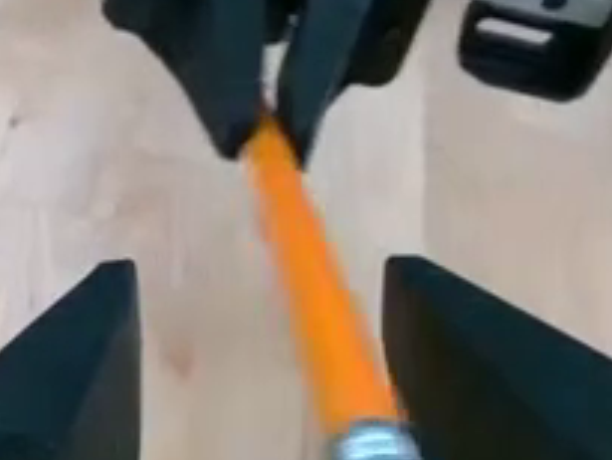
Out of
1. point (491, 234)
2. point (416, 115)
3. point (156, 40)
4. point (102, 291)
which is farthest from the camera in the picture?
point (416, 115)

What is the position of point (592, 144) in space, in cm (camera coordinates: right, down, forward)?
(14.5, -4.5, 52.0)

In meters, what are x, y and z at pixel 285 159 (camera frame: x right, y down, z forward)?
(-0.004, -0.012, 0.162)

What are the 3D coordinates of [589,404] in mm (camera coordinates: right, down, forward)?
(20, 12, 75)

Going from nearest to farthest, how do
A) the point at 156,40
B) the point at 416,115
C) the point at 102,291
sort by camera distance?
the point at 102,291, the point at 156,40, the point at 416,115

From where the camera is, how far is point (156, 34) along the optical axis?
211 mm

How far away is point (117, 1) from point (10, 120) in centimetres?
25.0

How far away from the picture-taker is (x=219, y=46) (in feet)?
0.592

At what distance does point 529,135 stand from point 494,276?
0.320 ft

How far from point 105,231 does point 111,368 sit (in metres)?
0.350

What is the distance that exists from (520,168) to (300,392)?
176 millimetres

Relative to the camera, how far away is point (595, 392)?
7.7cm

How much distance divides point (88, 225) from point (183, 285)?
52mm

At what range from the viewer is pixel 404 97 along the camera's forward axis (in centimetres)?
51.6

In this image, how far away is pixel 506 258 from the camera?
0.463 m

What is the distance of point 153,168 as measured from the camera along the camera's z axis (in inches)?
17.81

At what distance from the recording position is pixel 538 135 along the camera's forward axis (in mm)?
517

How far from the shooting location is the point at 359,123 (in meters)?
0.497

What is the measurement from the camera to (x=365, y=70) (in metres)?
0.234

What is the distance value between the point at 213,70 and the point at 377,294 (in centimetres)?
26.5

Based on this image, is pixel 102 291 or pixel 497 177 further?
pixel 497 177

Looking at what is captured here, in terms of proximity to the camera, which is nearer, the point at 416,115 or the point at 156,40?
the point at 156,40
